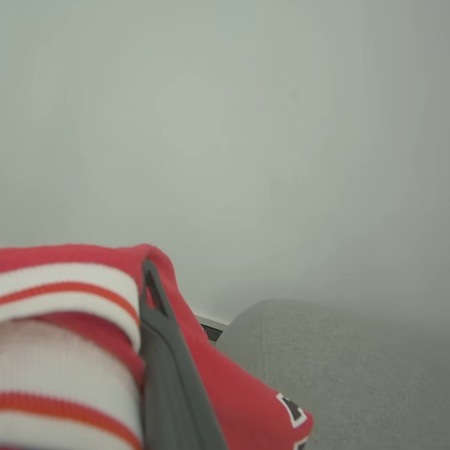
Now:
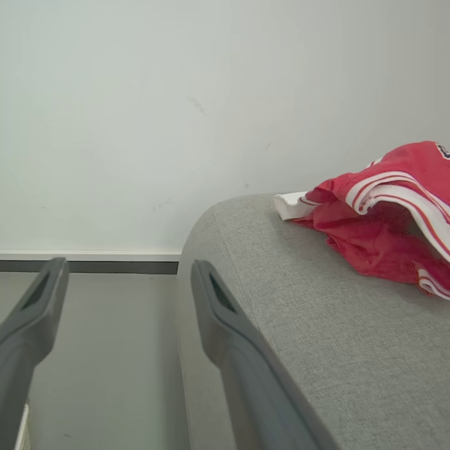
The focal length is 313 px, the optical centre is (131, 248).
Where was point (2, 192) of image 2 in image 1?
[70, 218]
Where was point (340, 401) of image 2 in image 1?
out of view
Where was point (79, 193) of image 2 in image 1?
[139, 237]
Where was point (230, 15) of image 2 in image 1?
[337, 108]
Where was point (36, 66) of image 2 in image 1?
[131, 116]
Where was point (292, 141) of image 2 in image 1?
[375, 246]
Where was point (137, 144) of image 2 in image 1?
[208, 208]
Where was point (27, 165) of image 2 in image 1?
[99, 200]
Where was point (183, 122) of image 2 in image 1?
[260, 199]
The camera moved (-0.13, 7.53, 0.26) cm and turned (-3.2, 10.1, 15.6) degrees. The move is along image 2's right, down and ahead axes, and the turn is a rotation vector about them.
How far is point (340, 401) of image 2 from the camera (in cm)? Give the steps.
Match in image 1: out of view, so can't triangulate
Estimated depth ≈ 20.4 cm
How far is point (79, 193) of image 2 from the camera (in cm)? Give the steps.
Match in image 1: (139, 237)
Lens distortion: small
Without the rotation = (139, 237) rotated by (3.2, -10.1, -15.6) degrees = (78, 225)
Parallax in y = 225 - 193 = 32 px
Pixels from centre = 225 - 248 = -23 px
Depth = (focal length × move down - pixels from centre × move ahead) / parallax = (313 × 7.53 - (-23) × 0.26) / 32 = (2356.89 - (-5.98)) / 32 = 2362.87 / 32 = 73.8 cm
